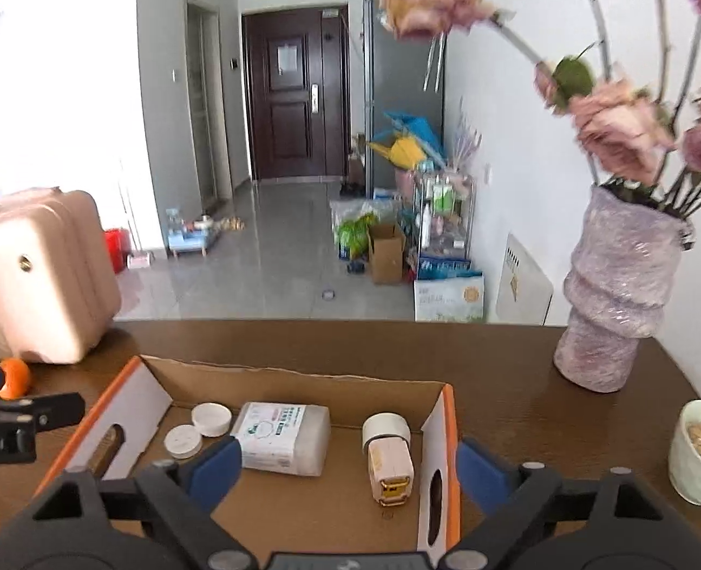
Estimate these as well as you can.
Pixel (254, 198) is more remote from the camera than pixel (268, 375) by one hundred forty-five inches.
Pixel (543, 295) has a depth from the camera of forty-two inches.
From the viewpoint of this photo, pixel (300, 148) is one hundred seventy-six inches away.
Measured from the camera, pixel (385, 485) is twelve inches away.
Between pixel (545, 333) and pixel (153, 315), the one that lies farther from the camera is pixel (153, 315).
